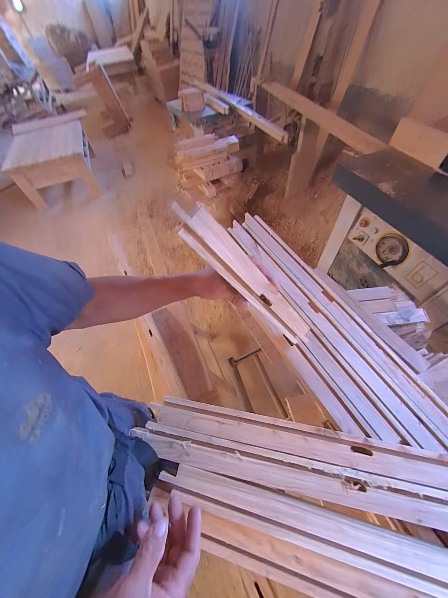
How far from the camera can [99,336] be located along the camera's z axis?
4.901 feet

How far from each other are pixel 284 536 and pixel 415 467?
0.821 feet

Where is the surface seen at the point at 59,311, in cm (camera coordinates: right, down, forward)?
(-24.5, 1.9, 31.7)

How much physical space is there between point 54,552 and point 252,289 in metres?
0.363

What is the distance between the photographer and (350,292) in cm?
63.4

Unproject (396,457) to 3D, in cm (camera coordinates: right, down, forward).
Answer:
(30.3, 27.9, 37.3)

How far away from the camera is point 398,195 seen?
96.2 centimetres

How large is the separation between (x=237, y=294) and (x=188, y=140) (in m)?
2.037

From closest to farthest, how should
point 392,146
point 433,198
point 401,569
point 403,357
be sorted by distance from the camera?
point 401,569, point 403,357, point 433,198, point 392,146

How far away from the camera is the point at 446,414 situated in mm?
429

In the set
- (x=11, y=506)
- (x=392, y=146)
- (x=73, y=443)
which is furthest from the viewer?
(x=392, y=146)

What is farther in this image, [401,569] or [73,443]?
[401,569]

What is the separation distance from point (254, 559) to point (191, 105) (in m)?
3.014

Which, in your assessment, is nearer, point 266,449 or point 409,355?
point 266,449

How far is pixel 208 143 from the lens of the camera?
1.742 metres

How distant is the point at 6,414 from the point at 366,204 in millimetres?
1479

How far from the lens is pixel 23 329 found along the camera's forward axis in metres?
0.245

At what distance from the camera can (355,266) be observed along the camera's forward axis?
1.343 meters

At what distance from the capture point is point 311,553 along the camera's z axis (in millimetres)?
329

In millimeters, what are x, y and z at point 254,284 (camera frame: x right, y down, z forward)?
(53, -24, 367)

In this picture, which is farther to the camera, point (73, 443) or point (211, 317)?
point (211, 317)

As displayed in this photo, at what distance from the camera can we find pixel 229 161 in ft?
5.270

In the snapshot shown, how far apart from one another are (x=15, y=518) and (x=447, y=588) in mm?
558
